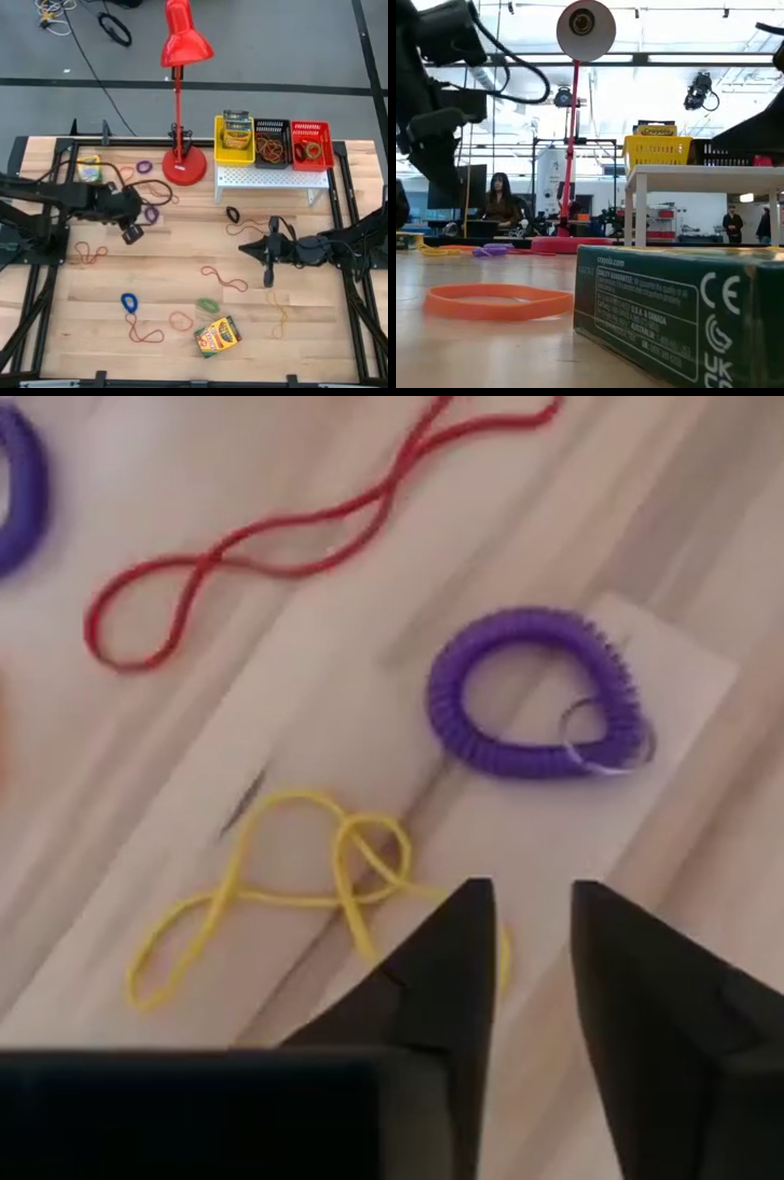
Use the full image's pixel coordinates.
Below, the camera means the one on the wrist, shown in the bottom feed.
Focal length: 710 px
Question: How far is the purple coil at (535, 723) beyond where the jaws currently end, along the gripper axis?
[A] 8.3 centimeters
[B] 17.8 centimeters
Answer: A

